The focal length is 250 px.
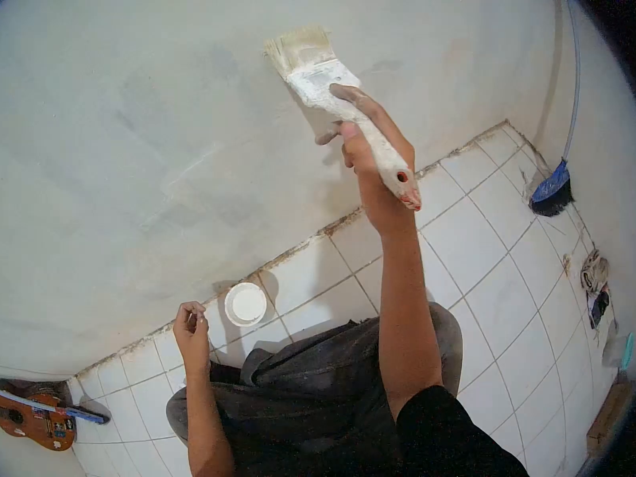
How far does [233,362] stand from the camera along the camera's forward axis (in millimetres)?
523

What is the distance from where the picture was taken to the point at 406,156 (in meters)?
0.207

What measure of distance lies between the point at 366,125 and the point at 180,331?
417mm

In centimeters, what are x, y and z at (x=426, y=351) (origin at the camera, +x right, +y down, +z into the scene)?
(14.2, 14.1, 26.6)

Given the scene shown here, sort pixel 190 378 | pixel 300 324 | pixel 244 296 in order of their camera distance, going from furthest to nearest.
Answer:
pixel 300 324
pixel 244 296
pixel 190 378

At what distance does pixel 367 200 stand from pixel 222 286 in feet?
1.571

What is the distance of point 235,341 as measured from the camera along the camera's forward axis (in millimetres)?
549

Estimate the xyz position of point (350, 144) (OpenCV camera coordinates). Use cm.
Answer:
(2.9, -7.9, 19.5)

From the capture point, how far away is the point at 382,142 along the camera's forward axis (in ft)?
0.634

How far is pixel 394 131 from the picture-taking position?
7.80 inches

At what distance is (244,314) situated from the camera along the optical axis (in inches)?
18.58

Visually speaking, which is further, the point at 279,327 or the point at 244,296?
the point at 279,327

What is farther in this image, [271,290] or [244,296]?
[271,290]

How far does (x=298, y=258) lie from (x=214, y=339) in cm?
31.2

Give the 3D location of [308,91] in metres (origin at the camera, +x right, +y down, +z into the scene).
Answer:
(-0.005, -0.134, 0.195)

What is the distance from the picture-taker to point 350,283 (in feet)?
1.847

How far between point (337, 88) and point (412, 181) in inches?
4.06

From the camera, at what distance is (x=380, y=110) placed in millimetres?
190

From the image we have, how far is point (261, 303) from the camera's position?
1.533 feet

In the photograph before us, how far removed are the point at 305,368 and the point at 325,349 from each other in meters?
0.053

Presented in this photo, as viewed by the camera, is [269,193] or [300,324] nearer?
[269,193]

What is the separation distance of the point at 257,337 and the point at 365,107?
53.9 cm

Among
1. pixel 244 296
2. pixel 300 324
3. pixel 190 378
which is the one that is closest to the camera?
pixel 190 378
